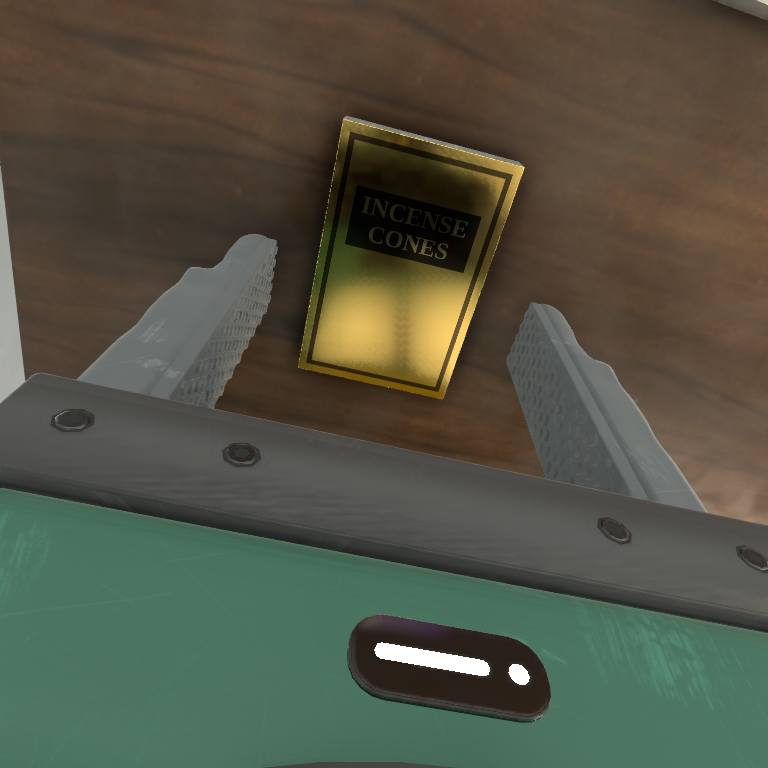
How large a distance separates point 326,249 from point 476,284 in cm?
5.7

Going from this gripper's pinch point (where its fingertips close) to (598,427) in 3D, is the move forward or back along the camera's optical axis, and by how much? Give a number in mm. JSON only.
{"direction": "back", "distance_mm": 64}

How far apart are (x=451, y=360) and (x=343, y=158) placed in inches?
3.40

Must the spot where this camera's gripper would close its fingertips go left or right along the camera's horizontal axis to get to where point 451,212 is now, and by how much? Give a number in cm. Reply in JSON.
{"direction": "right", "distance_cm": 1.9}

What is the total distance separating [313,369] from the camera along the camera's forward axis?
0.736 feet

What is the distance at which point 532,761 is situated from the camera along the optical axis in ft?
0.148

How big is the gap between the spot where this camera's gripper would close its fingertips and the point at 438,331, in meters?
0.035

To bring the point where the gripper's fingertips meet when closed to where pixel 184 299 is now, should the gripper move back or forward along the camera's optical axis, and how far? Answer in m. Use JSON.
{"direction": "back", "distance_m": 0.061}

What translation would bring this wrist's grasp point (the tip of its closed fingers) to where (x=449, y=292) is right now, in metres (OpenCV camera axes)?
(0.020, -0.008, 0.022)

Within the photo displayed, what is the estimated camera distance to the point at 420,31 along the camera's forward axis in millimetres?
173

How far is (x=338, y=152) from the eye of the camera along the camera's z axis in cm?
18.2

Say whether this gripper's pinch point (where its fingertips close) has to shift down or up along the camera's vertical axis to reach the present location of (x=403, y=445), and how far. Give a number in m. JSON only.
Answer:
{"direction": "down", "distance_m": 0.056}

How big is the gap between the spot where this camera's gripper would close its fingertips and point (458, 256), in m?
0.033

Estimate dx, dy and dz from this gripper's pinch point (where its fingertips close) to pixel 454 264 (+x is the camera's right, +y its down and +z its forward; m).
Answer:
(0.021, -0.017, 0.016)

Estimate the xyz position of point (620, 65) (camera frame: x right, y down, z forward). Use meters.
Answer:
(0.076, -0.103, 0.176)

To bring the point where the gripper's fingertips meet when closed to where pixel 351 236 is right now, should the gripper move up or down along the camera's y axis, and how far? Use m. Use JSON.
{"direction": "up", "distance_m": 0.026}

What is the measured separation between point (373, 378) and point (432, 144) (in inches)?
3.61

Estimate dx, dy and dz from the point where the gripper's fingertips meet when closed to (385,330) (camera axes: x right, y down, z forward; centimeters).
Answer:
(-0.4, 0.6, 3.1)

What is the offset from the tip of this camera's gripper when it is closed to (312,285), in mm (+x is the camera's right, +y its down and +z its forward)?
(-33, -12, 34)

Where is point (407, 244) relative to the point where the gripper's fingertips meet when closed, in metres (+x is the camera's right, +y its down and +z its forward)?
(0.004, -0.023, 0.013)
